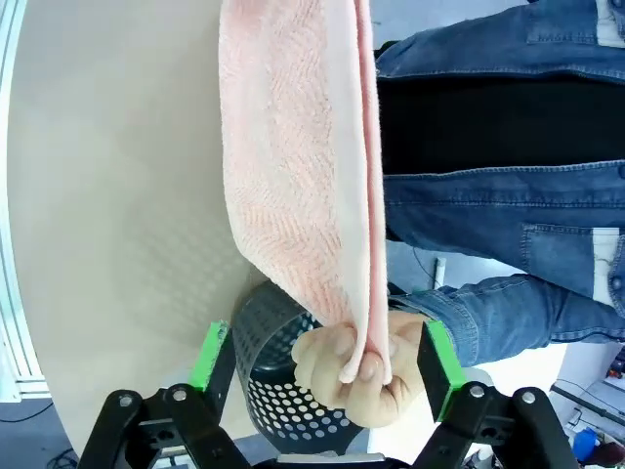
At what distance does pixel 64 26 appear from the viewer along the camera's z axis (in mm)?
370

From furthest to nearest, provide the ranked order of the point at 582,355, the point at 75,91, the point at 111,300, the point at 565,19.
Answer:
the point at 582,355 → the point at 111,300 → the point at 75,91 → the point at 565,19

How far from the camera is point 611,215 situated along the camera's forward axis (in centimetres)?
27.7

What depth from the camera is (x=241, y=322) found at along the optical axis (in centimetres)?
52.0

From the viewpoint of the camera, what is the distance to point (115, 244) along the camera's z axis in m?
0.48

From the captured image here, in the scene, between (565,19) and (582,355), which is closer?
(565,19)

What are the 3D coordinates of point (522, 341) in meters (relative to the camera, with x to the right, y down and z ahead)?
(0.265, 0.127, 0.380)

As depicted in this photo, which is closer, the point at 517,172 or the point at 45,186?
the point at 517,172

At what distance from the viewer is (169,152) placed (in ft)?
1.61

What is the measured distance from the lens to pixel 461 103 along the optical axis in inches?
16.17

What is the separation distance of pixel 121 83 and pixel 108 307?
34.4 cm

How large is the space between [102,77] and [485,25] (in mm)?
546

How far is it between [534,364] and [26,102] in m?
1.72

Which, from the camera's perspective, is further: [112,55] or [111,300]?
[111,300]

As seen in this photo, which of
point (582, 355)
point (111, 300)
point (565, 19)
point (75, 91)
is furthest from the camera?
point (582, 355)

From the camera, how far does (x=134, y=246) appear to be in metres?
0.49

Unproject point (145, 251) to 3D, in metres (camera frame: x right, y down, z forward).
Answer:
(-0.258, 0.016, 0.502)

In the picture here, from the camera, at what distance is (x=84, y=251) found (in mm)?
458

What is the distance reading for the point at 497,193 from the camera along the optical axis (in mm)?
390

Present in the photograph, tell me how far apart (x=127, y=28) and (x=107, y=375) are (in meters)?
0.56

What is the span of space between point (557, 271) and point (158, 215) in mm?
553

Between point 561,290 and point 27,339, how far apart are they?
0.94m

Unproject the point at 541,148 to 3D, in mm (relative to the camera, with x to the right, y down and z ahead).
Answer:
(256, -104, 329)
